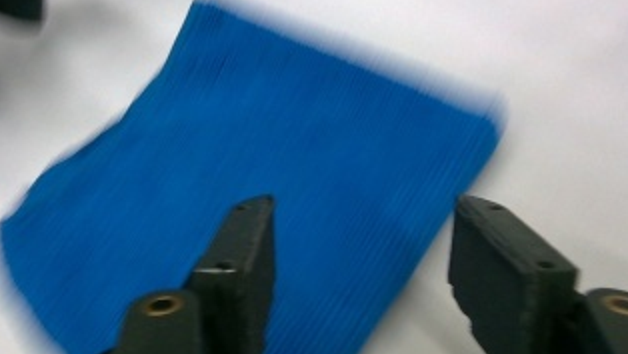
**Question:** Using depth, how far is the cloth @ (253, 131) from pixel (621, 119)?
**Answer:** 146 millimeters

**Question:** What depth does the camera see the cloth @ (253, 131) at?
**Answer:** 198 millimeters

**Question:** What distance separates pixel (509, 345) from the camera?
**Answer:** 72 millimeters

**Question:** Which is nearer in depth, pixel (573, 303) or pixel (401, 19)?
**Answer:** Pixel (573, 303)

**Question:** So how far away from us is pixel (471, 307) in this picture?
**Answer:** 87 millimeters

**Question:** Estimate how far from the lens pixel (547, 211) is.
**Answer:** 144 millimeters

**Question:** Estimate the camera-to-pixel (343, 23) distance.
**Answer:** 226 millimeters

